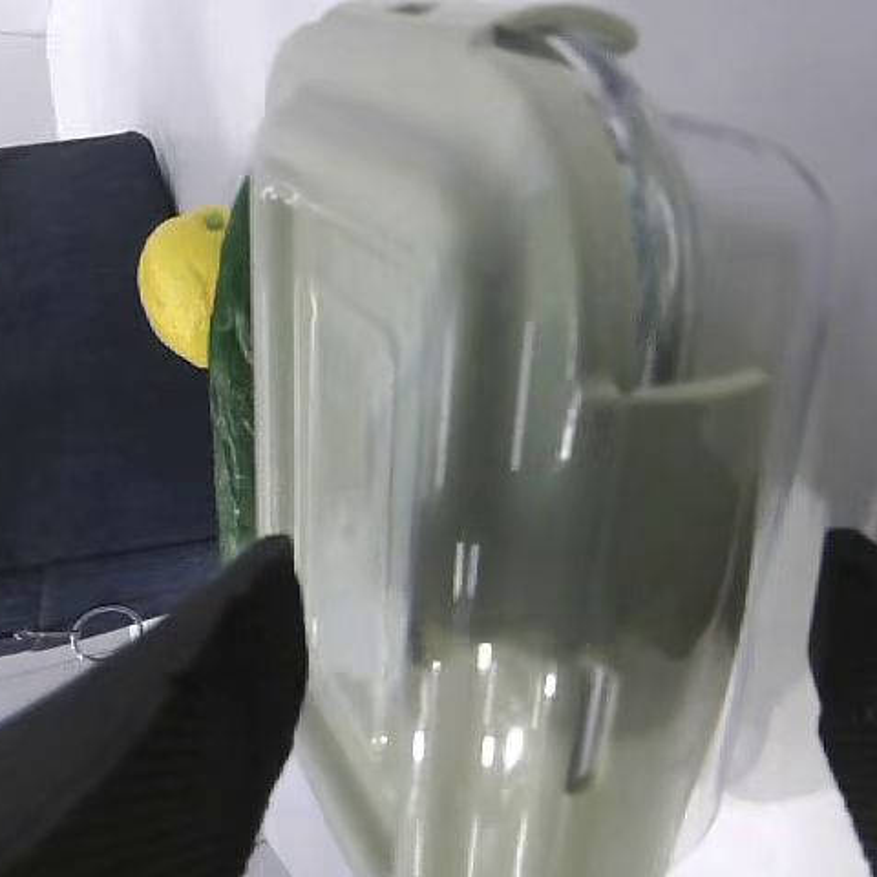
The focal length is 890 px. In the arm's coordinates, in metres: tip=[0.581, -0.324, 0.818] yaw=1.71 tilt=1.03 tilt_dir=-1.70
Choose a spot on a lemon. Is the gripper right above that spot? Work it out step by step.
Lemon: pixel (181, 251)
Where the gripper would land: (552, 593)
Gap right in the picture ~ -0.247 m
Gap up in the picture ~ 0.041 m
Picture right, in the arm's axes = (cos(yaw), sin(yaw)) = (cos(1.71), sin(1.71)) = (-0.139, 0.990)
Picture up, in the arm's axes = (-sin(yaw), cos(yaw)) = (-0.990, -0.139)
Move = gap right * picture right + gap up * picture up = -0.247 * (-0.139, 0.990) + 0.041 * (-0.990, -0.139) = (-0.006, -0.250) m
New position = tip + move = (0.581, -0.324) + (-0.006, -0.250) = (0.575, -0.574) m
Distance to move = sqrt((-0.006)**2 + (-0.250)**2) = 0.250 m
Lined up (within 0.02 m)? 0.250 >= 0.02, so no
